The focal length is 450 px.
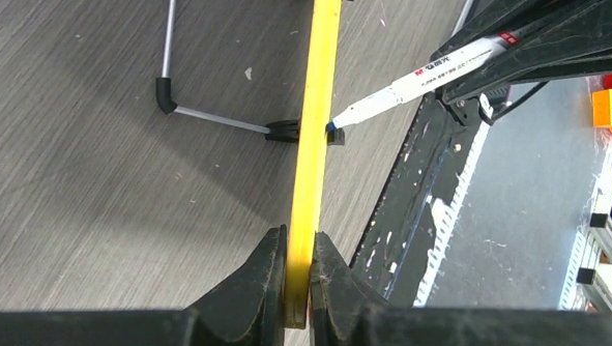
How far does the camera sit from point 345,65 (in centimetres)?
44.5

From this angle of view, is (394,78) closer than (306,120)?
No

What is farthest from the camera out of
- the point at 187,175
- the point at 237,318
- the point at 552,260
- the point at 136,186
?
the point at 552,260

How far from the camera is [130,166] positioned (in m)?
0.312

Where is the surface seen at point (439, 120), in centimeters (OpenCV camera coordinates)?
(16.0, -6.3, 54.0)

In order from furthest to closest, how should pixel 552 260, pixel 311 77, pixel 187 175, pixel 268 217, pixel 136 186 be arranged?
pixel 552 260 > pixel 268 217 > pixel 187 175 > pixel 136 186 > pixel 311 77

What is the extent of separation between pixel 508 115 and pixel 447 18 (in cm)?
18.2

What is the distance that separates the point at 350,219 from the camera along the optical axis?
0.445m

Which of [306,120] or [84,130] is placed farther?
[84,130]

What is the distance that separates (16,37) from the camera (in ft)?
0.891

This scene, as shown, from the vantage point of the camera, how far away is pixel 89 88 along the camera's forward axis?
11.71 inches

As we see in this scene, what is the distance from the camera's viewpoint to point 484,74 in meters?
0.185

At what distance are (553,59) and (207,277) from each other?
27.6 cm

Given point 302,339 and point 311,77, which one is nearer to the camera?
point 311,77

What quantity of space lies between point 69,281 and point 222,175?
0.430 feet

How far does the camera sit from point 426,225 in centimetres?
51.9

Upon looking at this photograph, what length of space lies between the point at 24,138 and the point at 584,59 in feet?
0.995

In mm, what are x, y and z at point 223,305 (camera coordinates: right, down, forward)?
(-16, 25, 83)

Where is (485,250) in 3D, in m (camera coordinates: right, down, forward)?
(0.240, 0.104, 0.598)

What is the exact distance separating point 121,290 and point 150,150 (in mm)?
100

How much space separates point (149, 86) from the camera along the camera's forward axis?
0.323 metres

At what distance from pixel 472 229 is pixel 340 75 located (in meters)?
0.285

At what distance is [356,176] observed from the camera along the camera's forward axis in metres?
0.452
